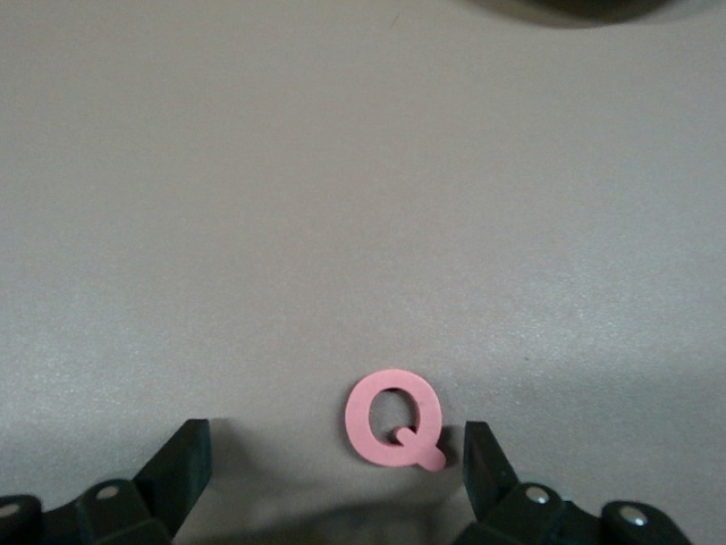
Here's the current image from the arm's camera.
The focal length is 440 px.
In reality, the pink letter at (x=416, y=449) is 33 millimetres wide.
As far as I can tell, the pink letter at (x=416, y=449) is 146 millimetres from the camera.
